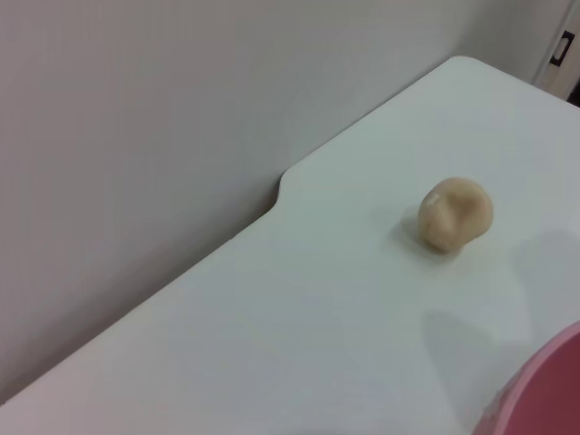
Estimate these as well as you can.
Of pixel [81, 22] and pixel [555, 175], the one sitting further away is pixel [555, 175].
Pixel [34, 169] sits 0.324 m from the camera.
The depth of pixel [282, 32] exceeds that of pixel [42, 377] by 0.068 m.
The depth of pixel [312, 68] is 0.513 m.
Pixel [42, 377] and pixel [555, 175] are 0.512 m apart.
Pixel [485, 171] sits 0.623 m from the camera.
